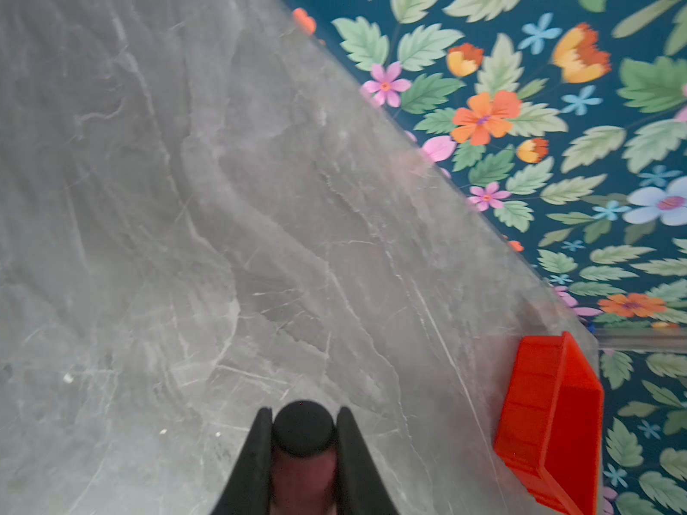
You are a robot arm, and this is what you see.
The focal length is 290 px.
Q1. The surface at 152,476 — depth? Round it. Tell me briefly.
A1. Somewhere near 18 centimetres.

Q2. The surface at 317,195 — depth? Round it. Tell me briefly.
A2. Somewhere near 31 centimetres.

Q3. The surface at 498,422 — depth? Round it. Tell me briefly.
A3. Somewhere near 42 centimetres.

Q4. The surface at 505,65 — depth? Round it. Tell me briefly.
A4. Somewhere near 37 centimetres.

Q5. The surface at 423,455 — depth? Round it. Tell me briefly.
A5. Somewhere near 33 centimetres.

